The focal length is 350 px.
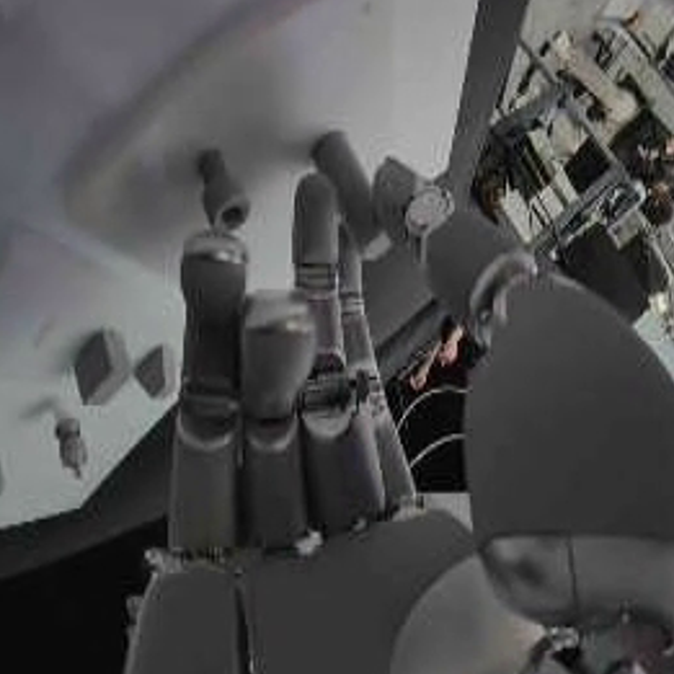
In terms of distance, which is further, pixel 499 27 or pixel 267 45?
pixel 499 27

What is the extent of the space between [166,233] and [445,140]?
170 millimetres

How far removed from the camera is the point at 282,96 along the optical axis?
0.106 m

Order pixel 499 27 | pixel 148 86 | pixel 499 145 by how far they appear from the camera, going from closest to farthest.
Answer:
pixel 148 86 → pixel 499 27 → pixel 499 145

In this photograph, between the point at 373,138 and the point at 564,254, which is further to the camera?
the point at 564,254

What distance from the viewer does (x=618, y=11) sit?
1378mm

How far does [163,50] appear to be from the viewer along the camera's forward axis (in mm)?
74

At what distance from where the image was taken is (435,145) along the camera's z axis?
198 mm

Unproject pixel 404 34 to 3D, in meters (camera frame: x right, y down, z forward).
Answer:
(0.021, -0.093, 0.112)

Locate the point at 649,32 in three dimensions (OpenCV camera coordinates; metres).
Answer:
(2.076, -1.748, 1.361)

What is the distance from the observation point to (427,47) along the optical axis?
0.406 feet

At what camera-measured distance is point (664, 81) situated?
1.392m

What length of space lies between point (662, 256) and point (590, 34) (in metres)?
2.009

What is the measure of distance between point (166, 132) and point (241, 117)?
2.4 cm

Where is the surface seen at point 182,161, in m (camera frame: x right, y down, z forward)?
(-0.051, -0.043, 0.102)

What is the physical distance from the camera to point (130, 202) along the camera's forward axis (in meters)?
0.102

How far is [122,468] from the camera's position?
279 millimetres

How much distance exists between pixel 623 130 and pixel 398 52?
2684mm

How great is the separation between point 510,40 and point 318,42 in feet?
0.425

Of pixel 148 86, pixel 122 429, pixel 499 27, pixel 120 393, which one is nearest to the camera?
pixel 148 86

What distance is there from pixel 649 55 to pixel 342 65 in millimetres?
2779

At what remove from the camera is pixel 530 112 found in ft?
3.189
